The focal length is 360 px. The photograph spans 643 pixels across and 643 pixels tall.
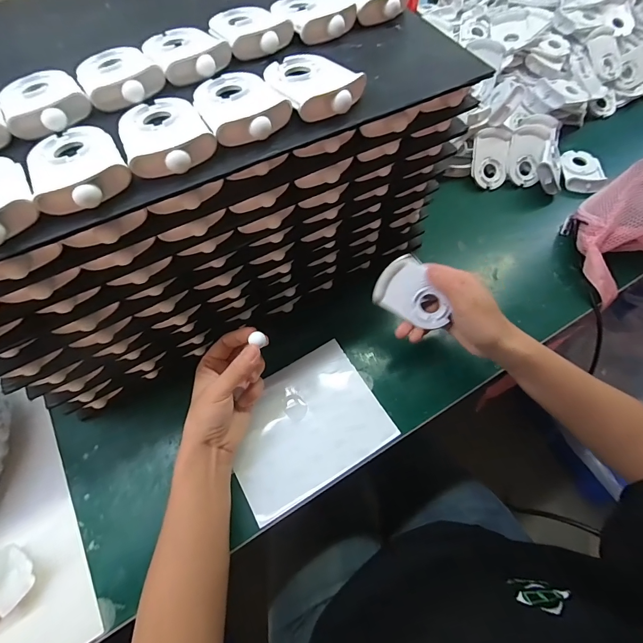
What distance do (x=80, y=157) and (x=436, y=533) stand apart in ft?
1.729

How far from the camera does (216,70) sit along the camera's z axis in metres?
0.294

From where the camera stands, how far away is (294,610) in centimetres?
43.2

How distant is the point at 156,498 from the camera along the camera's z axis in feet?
1.243

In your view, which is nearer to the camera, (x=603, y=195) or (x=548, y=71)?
(x=603, y=195)

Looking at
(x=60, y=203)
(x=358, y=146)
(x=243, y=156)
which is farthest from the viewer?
(x=358, y=146)

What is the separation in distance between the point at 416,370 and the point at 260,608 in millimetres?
370

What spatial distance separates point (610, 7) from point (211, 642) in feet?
3.518

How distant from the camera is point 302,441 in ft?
1.315

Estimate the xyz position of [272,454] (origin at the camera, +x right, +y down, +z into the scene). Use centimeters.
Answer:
(-5.4, 14.5, 39.5)

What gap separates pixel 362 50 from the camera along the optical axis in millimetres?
316

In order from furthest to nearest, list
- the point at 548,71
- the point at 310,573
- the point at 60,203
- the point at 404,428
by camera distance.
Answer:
1. the point at 548,71
2. the point at 310,573
3. the point at 404,428
4. the point at 60,203

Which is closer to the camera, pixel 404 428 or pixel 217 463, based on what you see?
pixel 217 463

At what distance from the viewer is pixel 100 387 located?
39.8 cm

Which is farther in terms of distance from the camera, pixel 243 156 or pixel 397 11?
pixel 397 11

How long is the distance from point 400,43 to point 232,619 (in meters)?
0.654

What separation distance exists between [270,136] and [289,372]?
0.882 ft

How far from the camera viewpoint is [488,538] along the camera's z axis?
41.5 centimetres

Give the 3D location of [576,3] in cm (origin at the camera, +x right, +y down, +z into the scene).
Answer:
(44.7, -55.9, 63.7)

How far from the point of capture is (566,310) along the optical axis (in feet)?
1.531

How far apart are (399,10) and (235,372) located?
0.368 meters

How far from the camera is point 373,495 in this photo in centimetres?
55.6

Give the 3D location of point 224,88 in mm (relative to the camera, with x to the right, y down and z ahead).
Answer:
(-75, -181, 281)
